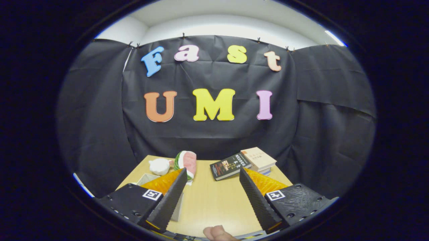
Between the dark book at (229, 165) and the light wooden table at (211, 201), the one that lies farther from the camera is the dark book.
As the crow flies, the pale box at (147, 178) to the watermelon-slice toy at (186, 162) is 0.29 meters.
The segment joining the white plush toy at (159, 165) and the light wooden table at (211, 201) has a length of 0.42 meters.
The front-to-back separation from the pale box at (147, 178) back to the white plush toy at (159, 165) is 0.18 meters.
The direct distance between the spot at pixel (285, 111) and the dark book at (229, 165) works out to 0.83 meters.
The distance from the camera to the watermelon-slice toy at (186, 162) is 0.64 meters.
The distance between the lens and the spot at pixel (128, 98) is 0.79 meters.
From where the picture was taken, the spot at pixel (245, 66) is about 0.88 meters away.
